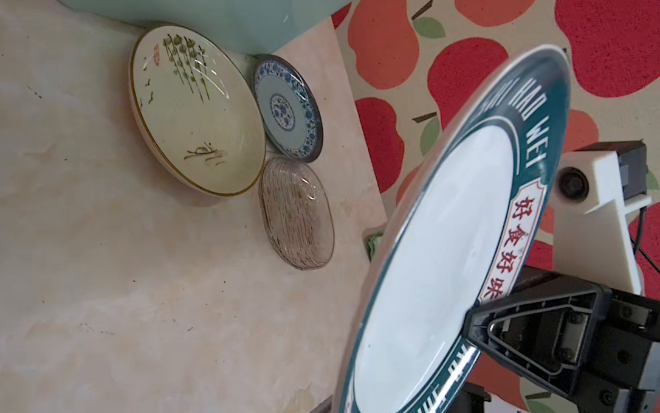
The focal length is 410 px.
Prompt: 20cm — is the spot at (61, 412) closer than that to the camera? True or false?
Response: False.

